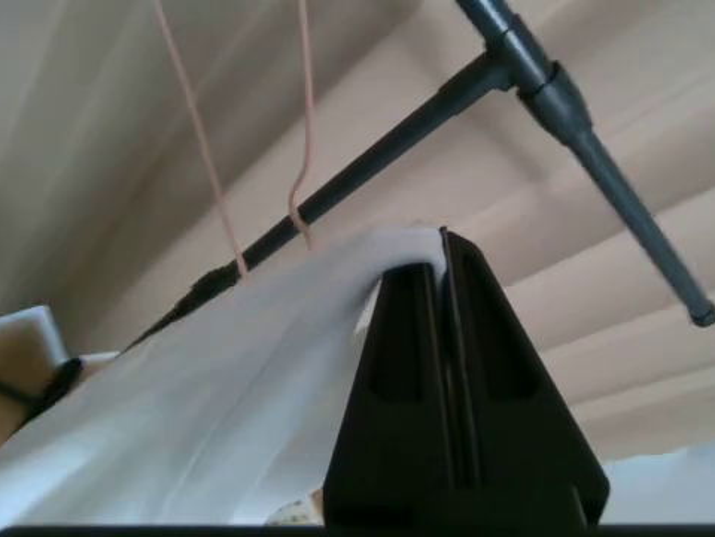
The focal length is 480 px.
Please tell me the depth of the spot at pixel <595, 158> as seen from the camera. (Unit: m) Approx. 0.311 m
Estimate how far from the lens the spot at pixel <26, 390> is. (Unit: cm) Approx. 105.7 cm
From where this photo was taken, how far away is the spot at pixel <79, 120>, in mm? Approx. 632 mm
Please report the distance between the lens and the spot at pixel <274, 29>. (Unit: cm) Approx. 53.5 cm
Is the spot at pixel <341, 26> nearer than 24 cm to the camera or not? No
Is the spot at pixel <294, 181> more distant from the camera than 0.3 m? Yes
